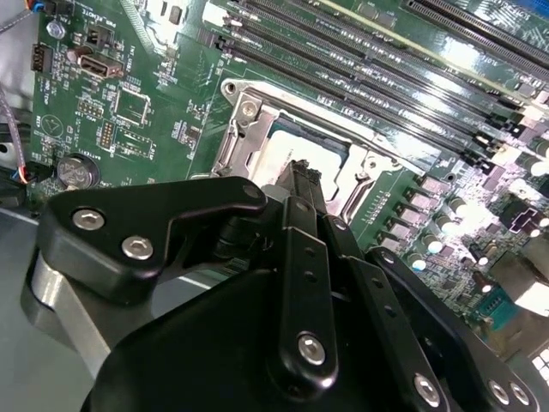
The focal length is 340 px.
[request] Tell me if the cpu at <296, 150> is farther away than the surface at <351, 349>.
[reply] yep
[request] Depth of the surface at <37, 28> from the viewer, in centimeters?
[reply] 16.3 centimeters
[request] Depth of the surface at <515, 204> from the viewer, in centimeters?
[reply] 18.3 centimeters
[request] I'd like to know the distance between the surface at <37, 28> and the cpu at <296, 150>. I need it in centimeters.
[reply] 13.9 centimeters
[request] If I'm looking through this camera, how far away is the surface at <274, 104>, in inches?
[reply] 6.6 inches
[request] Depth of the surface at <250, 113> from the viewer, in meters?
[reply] 0.169 meters
